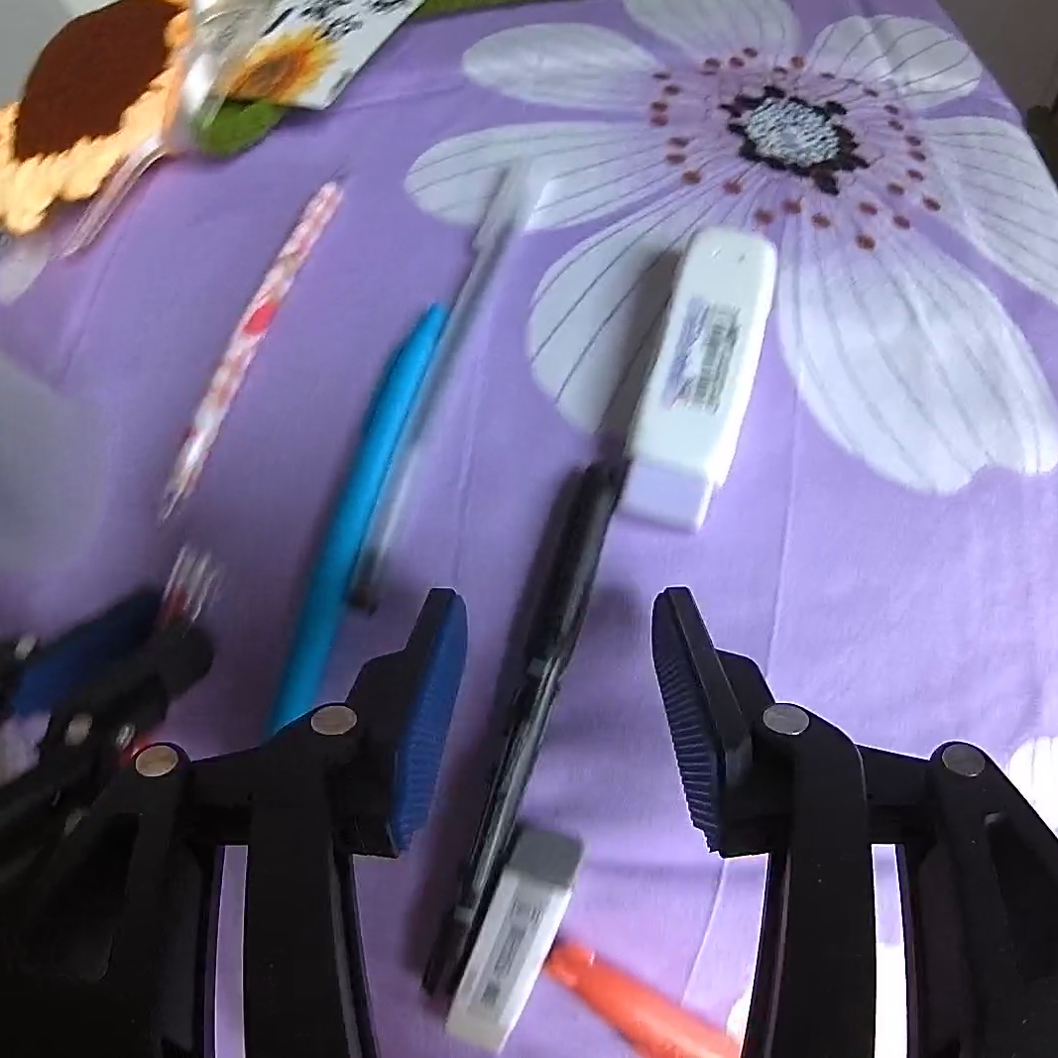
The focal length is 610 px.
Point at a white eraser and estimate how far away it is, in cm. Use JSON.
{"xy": [702, 380], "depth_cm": 13.6}
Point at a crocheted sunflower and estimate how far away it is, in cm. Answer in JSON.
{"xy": [101, 88], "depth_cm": 20.2}
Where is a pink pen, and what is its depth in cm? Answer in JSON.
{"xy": [256, 321], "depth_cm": 17.7}
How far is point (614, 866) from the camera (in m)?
0.113
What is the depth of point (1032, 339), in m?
0.141
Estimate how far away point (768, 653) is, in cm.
12.6
